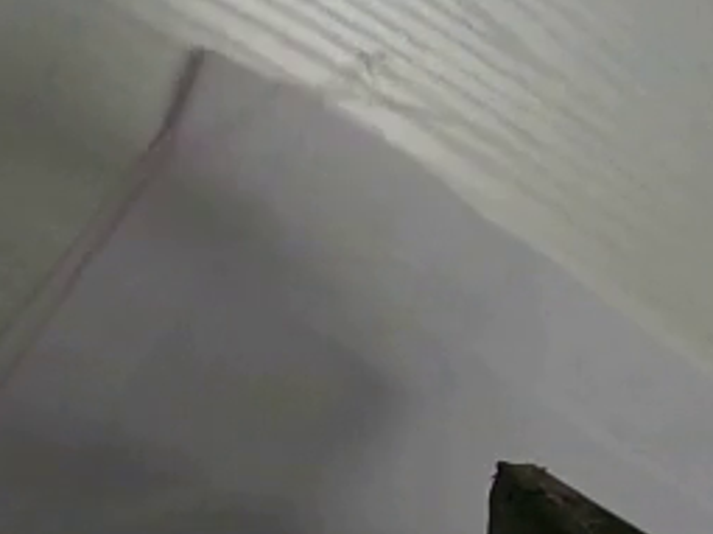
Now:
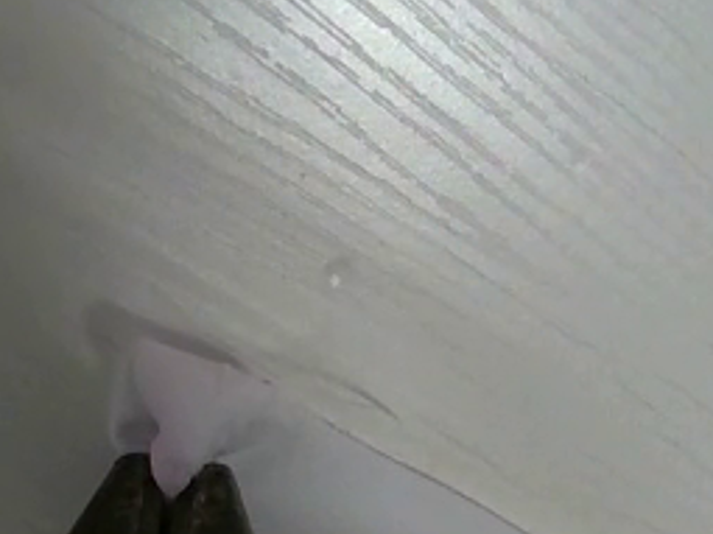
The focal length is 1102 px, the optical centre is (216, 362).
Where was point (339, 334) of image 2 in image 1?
[379, 121]
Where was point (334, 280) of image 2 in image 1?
[373, 74]
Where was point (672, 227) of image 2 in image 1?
[657, 25]
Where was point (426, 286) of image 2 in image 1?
[451, 78]
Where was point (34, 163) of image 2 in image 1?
out of view
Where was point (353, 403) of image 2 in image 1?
[392, 185]
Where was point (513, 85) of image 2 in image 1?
out of view
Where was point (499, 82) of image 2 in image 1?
out of view
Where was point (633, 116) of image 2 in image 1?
out of view
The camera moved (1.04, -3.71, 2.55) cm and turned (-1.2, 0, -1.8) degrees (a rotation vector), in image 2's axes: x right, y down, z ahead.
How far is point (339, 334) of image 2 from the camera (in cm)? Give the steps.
In image 1: (379, 121)
Lens distortion: small
Without the rotation = (379, 121) rotated by (1.2, 0, 1.8) degrees = (388, 102)
Parallax in y = 102 - 334 = -232 px
Pixels from centre = 102 - 362 = -260 px
Depth = (focal length × move down - pixels from centre × move ahead) / parallax = (1102 × (-3.71) - (-260) × 2.55) / (-232) = (-4088.42 - (-663)) / (-232) = -3425.42 / (-232) = 14.8 cm
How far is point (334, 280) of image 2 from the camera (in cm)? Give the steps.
In image 1: (373, 74)
Lens distortion: small
Without the rotation = (373, 74) rotated by (1.2, 0, 1.8) degrees = (383, 54)
Parallax in y = 54 - 280 = -226 px
Pixels from centre = 54 - 362 = -308 px
Depth = (focal length × move down - pixels from centre × move ahead) / parallax = (1102 × (-3.71) - (-308) × 2.55) / (-226) = (-4088.42 - (-785.4)) / (-226) = -3303.02 / (-226) = 14.6 cm
